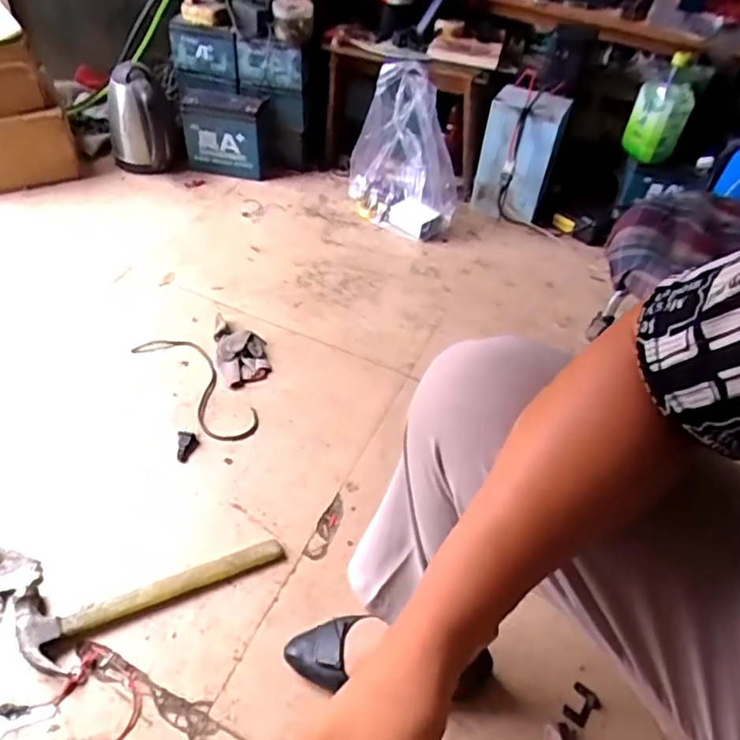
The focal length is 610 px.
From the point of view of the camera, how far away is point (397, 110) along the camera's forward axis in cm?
133.8

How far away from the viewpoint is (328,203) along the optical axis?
57.83 inches

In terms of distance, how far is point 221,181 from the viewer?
150.8 centimetres

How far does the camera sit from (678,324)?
1.024ft

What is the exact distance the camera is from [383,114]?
53.61 inches

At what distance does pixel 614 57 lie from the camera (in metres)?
1.539

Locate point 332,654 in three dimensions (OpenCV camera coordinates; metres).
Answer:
(-0.044, 0.332, 0.717)

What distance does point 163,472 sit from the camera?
922 millimetres

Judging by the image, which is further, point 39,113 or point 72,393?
point 39,113

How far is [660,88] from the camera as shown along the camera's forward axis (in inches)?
50.90

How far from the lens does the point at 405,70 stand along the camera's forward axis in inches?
53.00

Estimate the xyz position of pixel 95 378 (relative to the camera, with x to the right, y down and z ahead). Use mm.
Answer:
(-475, 14, 1064)

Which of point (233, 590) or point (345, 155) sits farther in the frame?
point (345, 155)

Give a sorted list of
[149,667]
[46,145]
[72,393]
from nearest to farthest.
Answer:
[149,667], [72,393], [46,145]

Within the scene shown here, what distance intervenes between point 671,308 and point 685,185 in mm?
1235

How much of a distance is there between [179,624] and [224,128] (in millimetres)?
1102

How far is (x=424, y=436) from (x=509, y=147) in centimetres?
123.7

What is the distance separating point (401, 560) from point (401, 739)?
1.036 feet

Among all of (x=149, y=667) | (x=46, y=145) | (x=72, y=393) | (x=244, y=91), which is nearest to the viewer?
(x=149, y=667)

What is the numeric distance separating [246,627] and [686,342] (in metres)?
0.659

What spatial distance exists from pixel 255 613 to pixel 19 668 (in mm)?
271

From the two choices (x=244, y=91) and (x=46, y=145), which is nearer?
(x=46, y=145)

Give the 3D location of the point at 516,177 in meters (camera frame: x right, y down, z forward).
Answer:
(0.336, -0.443, 1.410)
